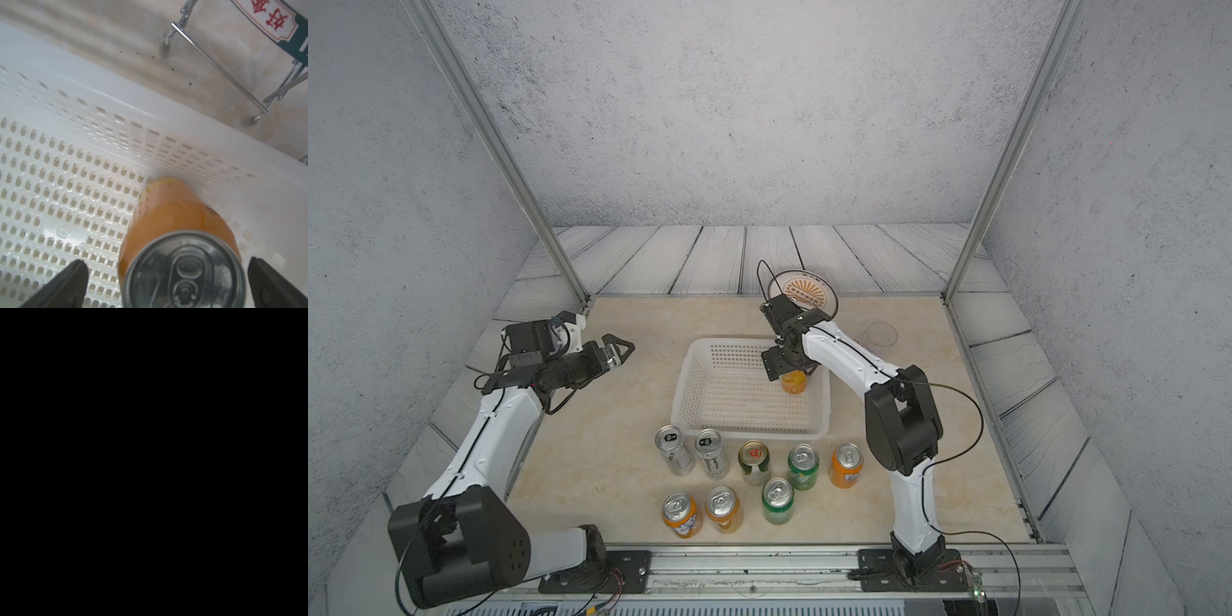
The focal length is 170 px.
- Teleop question: on the wrist feed, do I drive up or down to aim at the inner orange can @ (179, 213)?
[A] down
[B] up
- [B] up
- Compute the distance along the gripper's forward axis from the finger tips to the inner orange can @ (179, 213). Give it in m.
- 0.007 m
